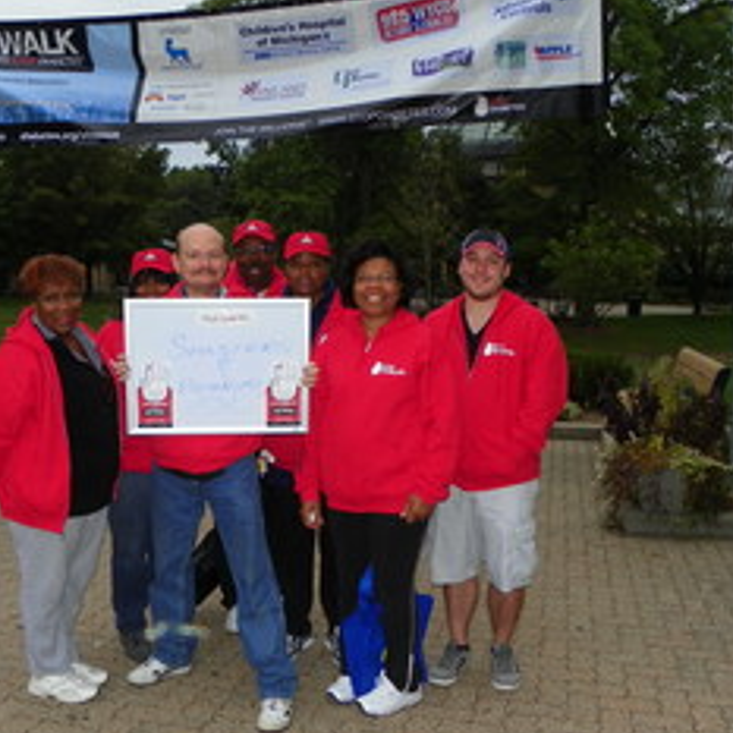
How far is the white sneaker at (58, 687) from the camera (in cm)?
345.3
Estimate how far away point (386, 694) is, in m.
3.340
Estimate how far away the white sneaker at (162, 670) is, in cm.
361.7
